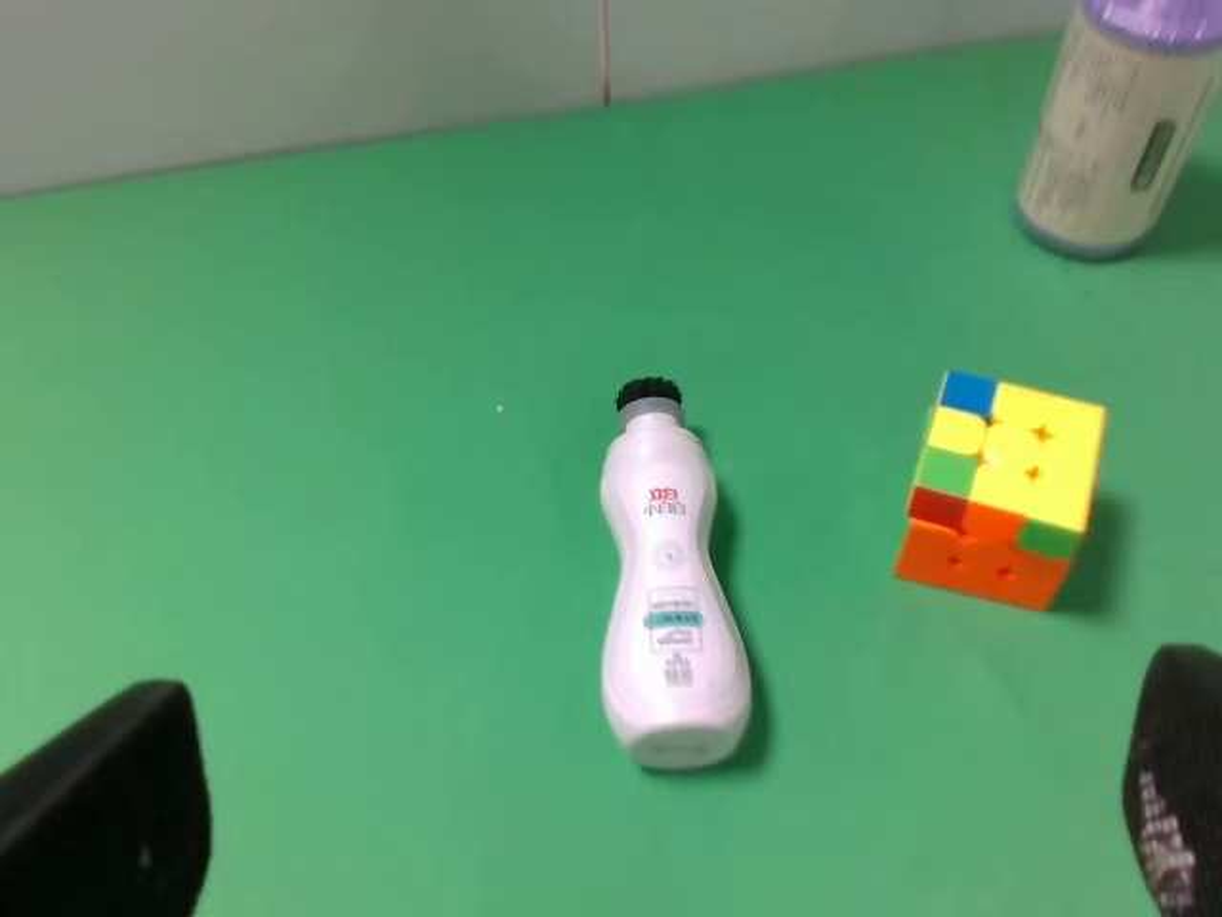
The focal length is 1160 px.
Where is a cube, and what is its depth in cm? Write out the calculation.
Position in the image: (1003, 488)
Edges: (979, 595), (1028, 389)
Size in pixels = sqrt((1028 - 979)^2 + (595 - 389)^2) = 212 px
Real size: about 6.3 cm
Depth = focal length * real size / size in pixels = 1160 * 6.3 / 212 = 34.5 cm
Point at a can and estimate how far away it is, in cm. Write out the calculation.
Position in the image: (1117, 125)
Edges: (1047, 98), (1191, 141)
Size in pixels = sqrt((1191 - 1047)^2 + (141 - 98)^2) = 150 px
Real size: about 5.1 cm
Depth = focal length * real size / size in pixels = 1160 * 5.1 / 150 = 39.4 cm
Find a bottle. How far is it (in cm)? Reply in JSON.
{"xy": [667, 583], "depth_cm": 33.0}
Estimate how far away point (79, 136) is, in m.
0.527
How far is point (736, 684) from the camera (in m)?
0.315
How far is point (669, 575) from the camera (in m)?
0.331
